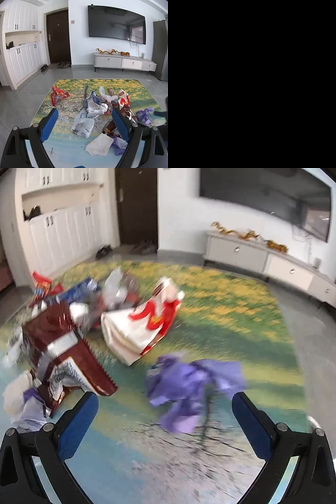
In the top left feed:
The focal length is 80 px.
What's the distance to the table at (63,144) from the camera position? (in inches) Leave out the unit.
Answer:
7.0
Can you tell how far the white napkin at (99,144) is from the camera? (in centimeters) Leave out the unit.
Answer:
16.5
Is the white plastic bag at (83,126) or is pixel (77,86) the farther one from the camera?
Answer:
pixel (77,86)
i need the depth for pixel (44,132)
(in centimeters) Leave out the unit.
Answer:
6.1
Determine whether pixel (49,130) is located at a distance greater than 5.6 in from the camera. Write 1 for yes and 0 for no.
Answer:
0
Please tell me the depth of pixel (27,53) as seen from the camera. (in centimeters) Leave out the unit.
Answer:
161.2
